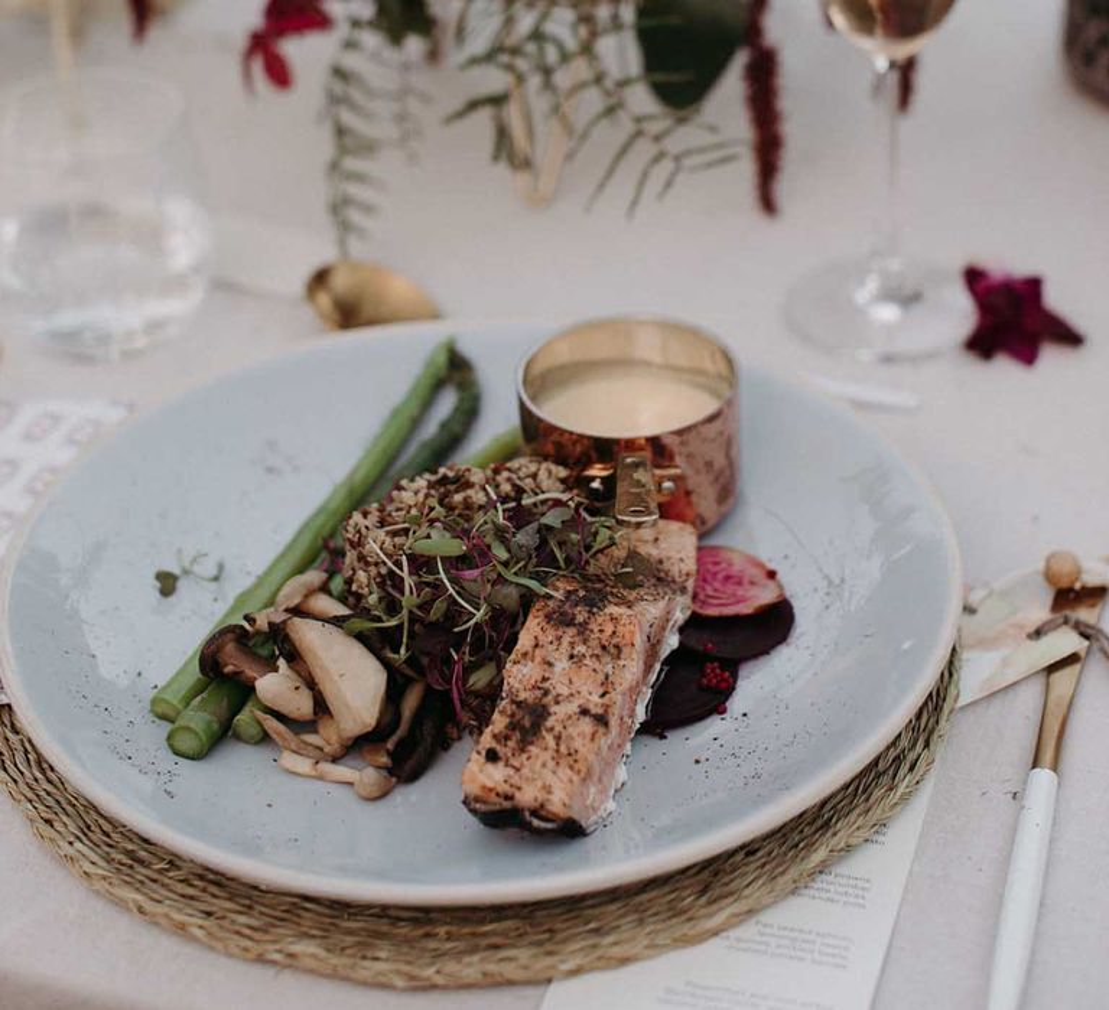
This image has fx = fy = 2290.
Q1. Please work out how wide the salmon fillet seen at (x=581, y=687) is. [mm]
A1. 36 millimetres

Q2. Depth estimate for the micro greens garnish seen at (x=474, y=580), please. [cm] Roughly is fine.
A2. 60 centimetres

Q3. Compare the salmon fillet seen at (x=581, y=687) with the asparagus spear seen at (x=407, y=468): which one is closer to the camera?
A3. the salmon fillet

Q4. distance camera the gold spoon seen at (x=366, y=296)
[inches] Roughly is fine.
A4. 31 inches

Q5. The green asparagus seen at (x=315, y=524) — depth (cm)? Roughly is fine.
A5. 66 centimetres

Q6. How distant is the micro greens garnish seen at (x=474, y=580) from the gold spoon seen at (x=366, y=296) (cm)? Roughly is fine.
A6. 21 centimetres

